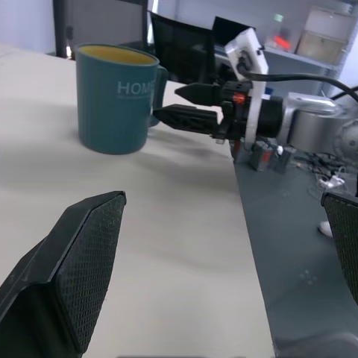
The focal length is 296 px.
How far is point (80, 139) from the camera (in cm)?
32.7
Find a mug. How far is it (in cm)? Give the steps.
Position in the image: (113, 96)
Edges: (77, 99), (152, 99)
Span in pixels = 152 − 77 = 75 px
Physical span ≈ 7.7 cm
Distance from the camera = focal length × physical span / span in pixels = 296 × 7.7 / 75 = 30.4 cm
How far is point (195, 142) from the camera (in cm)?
38.7
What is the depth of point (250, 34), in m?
0.30
